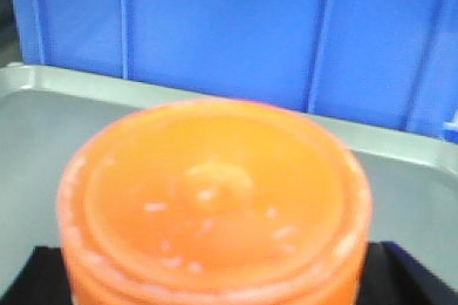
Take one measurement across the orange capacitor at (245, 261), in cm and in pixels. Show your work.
Real span ≈ 4.0 cm
Endpoints: (63, 261), (363, 261)
Apparent span = 363 - 63 = 300 px
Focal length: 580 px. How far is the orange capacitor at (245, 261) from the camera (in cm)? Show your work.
Distance = focal length · real span / apparent span = 580 · 4.0 / 300 = 7.7 cm
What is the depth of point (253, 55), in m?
0.41
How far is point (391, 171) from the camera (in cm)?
37.6
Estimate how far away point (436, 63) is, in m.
0.37
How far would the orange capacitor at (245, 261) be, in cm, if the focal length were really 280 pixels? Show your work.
Distance = focal length · real span / apparent span = 280 · 4.0 / 300 = 3.7 cm
